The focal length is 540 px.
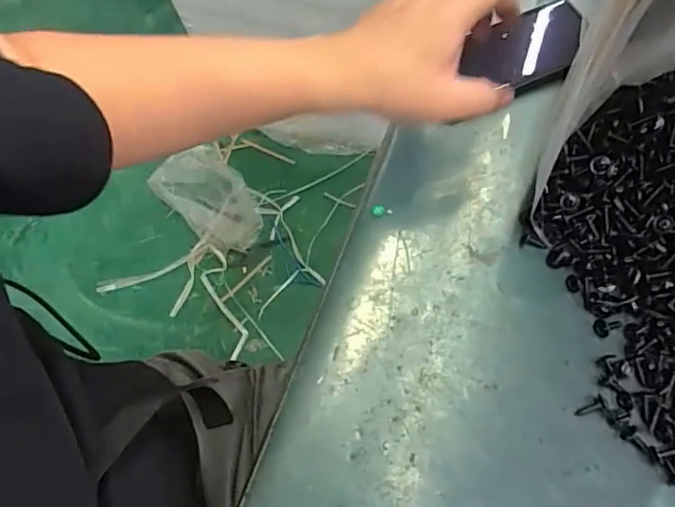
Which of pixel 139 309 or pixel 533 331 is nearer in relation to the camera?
pixel 533 331

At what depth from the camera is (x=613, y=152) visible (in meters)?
0.388

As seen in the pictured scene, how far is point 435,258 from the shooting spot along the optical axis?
0.425 meters

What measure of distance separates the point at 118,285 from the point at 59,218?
0.940 feet

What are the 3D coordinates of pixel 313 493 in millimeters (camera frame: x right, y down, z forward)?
(-16, 158, 359)

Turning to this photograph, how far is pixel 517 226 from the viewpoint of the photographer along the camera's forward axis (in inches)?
17.15

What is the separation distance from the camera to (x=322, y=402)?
0.382 metres

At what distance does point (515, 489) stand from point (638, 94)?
28.2 cm

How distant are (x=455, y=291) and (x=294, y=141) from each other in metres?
1.038

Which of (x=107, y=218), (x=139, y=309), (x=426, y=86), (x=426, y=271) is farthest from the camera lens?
(x=107, y=218)

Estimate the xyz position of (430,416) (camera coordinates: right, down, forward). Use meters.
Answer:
(0.064, 0.113, 0.376)

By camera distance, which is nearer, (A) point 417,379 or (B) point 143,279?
(A) point 417,379

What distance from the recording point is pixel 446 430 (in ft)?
1.219

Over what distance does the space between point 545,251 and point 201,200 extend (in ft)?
3.407

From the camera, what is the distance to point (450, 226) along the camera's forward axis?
0.436 metres

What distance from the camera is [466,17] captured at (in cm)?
35.9

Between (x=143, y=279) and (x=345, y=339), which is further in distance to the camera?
(x=143, y=279)

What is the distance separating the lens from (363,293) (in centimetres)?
41.7

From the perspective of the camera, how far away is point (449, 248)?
428 mm

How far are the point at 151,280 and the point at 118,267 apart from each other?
0.095 meters

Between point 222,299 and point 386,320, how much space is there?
87.5 cm

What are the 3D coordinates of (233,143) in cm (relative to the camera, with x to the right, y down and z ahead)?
(-26.9, -28.2, 140.4)

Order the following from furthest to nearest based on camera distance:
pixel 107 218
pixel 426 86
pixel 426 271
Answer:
pixel 107 218, pixel 426 271, pixel 426 86
